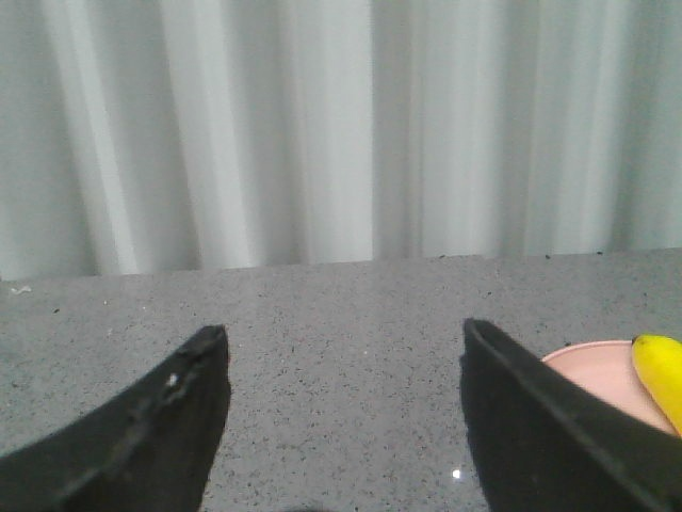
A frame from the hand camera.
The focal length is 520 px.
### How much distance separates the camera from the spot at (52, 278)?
about 27 in

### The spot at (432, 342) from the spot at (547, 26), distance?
about 15 in

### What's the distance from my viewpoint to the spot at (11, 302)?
about 24 in

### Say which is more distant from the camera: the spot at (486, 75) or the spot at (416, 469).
the spot at (486, 75)

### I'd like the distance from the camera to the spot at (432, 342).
about 19 in

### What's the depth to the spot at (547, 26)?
about 23 in

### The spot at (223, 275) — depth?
about 26 in

